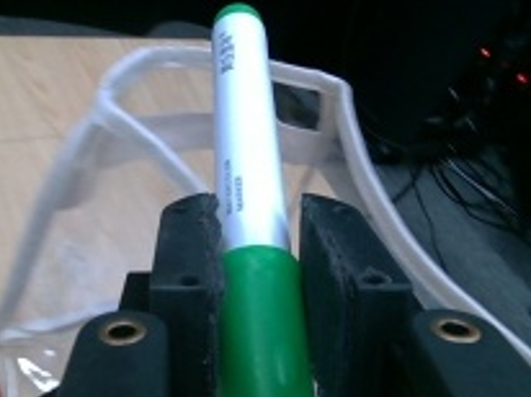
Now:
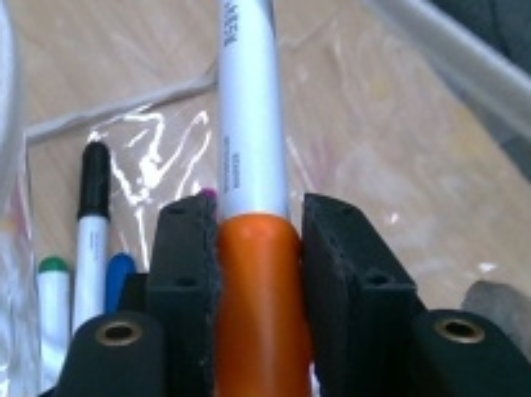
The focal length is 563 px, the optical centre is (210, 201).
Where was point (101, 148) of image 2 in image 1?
hidden
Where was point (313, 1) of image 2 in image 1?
hidden
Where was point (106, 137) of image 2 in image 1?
hidden
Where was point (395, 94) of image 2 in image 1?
hidden
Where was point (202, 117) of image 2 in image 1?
hidden
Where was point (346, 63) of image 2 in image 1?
hidden
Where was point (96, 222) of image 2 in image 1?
hidden
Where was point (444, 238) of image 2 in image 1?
out of view
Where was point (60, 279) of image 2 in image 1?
out of view
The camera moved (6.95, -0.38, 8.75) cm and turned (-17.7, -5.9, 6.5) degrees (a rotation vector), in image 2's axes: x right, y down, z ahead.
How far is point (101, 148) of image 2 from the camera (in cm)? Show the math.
Same point in image 1: hidden, so can't triangulate
Estimated depth ≈ 30.2 cm
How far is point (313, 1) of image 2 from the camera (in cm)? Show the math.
Same point in image 1: hidden, so can't triangulate
Estimated depth ≈ 41.0 cm
